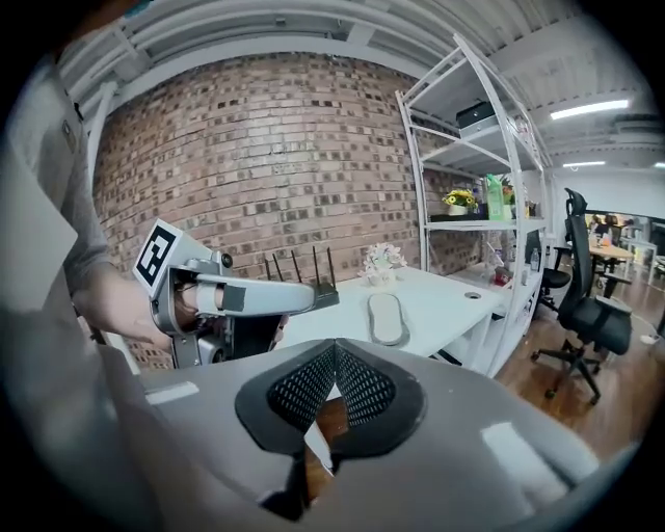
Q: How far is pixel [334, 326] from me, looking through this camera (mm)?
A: About 476 millimetres
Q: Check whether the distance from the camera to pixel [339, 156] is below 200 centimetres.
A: Yep
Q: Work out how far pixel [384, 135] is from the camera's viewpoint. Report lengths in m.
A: About 0.823 metres
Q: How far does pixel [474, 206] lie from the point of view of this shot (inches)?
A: About 28.9 inches
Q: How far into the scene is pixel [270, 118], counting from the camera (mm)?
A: About 651 millimetres
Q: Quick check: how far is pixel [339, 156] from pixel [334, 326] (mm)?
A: About 826 millimetres
